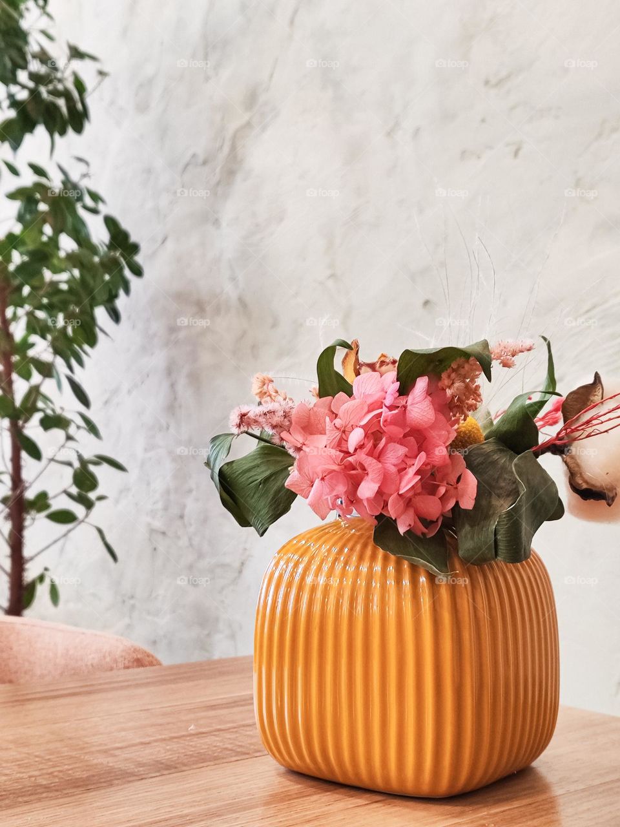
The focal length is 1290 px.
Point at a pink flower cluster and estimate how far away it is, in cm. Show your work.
Location: (380, 454)
Opposite edges: (280, 433), (475, 479)
Size in the image = √((475 − 280)² + (479 − 433)²) = 200 px
True size ≈ 10.7 cm
Depth = focal length × true size ÷ size in the image = 1290 × 10.7 ÷ 200 = 69.0 cm
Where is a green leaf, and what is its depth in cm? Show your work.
Location: (504, 504)
Opposite edges: (491, 560), (516, 455)
Size in the image = √((516 − 491)² + (560 − 455)²) = 108 px
True size ≈ 5.7 cm
Depth = focal length × true size ÷ size in the image = 1290 × 5.7 ÷ 108 = 68.1 cm
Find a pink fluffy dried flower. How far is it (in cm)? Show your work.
Location: (462, 386)
Opposite edges: (461, 418), (463, 358)
Size in the image = √((463 − 461)² + (418 − 358)²) = 60 px
True size ≈ 3.2 cm
Depth = focal length × true size ÷ size in the image = 1290 × 3.2 ÷ 60 = 68.8 cm
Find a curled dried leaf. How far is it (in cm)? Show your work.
Location: (363, 366)
Opposite edges: (342, 363), (397, 363)
Size in the image = 397 − 342 = 55 px
True size ≈ 3.1 cm
Depth = focal length × true size ÷ size in the image = 1290 × 3.1 ÷ 55 = 72.7 cm
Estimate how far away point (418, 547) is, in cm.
69.6
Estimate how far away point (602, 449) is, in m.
0.75
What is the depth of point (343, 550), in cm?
73.5
